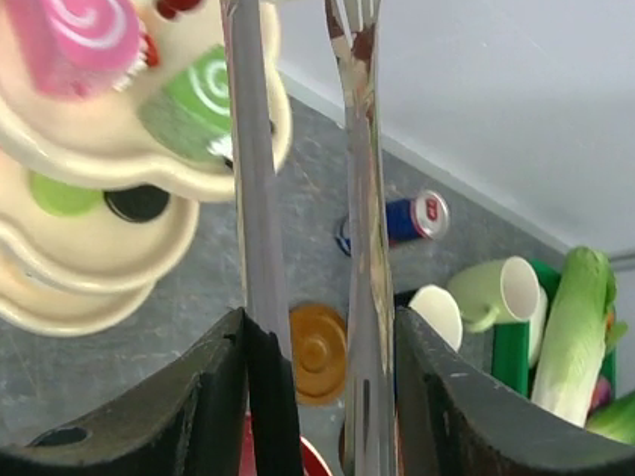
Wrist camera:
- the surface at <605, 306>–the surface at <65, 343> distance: 682 millimetres
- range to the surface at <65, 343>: 506 millimetres
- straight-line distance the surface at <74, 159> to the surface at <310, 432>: 450 millimetres
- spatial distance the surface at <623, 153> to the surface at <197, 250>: 556 millimetres
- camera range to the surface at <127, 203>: 412 millimetres
